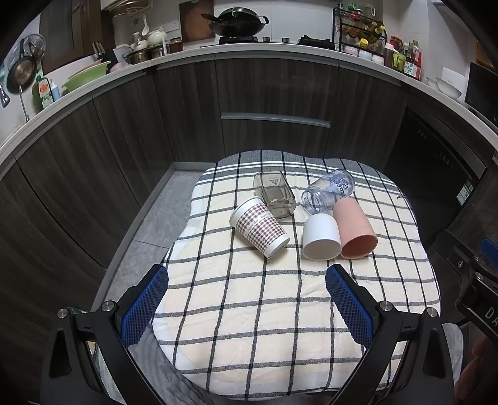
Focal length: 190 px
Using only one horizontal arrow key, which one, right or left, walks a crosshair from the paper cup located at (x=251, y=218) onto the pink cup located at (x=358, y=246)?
right
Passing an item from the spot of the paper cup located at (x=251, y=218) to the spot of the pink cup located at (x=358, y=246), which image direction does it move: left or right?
right
